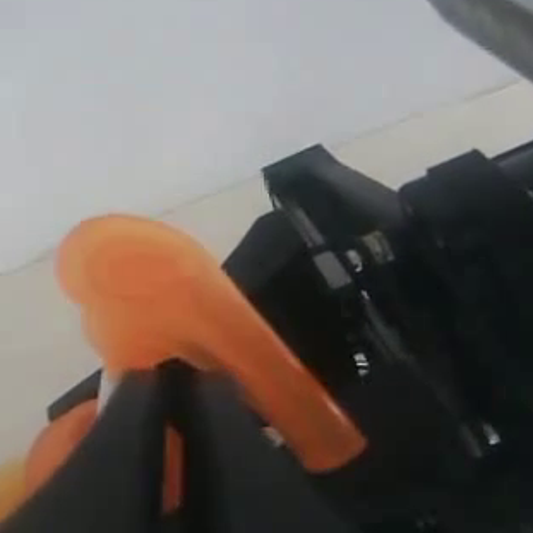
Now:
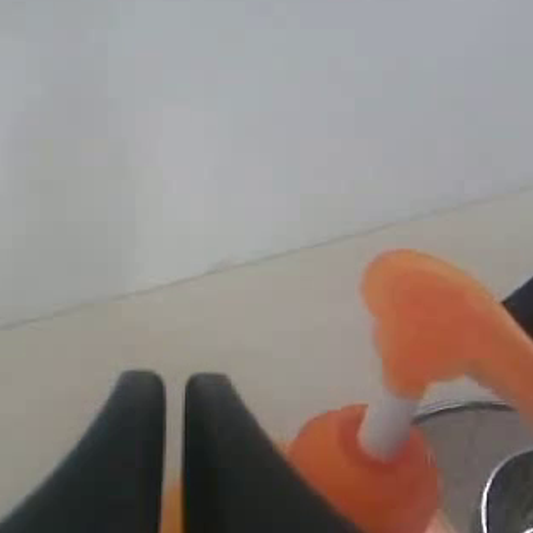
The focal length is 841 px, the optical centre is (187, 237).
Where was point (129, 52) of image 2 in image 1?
out of view
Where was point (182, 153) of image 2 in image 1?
out of view
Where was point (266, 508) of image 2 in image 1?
on the gripper
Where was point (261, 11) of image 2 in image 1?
out of view
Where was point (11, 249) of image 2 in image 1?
out of view
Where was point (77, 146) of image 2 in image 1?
out of view
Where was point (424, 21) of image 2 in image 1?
out of view
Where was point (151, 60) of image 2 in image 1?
out of view
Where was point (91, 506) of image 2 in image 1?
on the gripper
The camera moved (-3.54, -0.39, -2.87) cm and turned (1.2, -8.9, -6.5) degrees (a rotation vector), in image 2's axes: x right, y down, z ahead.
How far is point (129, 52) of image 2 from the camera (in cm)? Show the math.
In image 1: out of view, so can't triangulate
Depth by eye: about 49.5 cm
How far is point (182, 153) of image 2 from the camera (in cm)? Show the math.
In image 1: out of view, so can't triangulate
Depth by eye: about 56.1 cm
